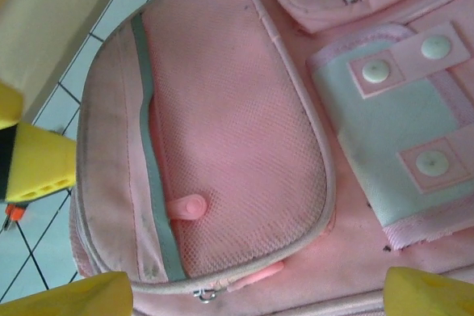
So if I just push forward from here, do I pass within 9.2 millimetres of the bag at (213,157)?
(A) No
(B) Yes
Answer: A
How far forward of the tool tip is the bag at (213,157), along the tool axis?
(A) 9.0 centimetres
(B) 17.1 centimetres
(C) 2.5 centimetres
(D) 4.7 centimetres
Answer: A
